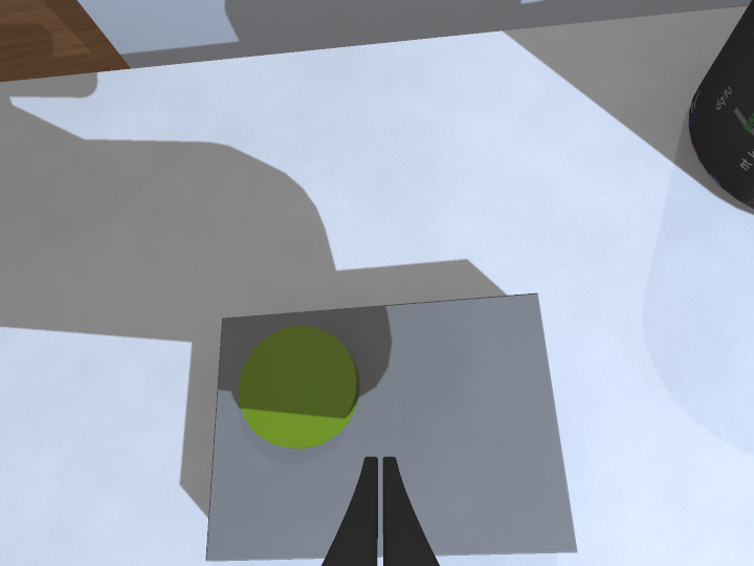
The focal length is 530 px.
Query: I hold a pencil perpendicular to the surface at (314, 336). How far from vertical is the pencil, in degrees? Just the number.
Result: 0
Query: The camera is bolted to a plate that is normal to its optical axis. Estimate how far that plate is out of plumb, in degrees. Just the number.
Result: 68
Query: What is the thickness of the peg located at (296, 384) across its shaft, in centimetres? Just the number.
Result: 3
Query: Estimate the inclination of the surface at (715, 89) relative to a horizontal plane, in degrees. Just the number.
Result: 90
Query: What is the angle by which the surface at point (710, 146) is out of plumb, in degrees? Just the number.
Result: 0
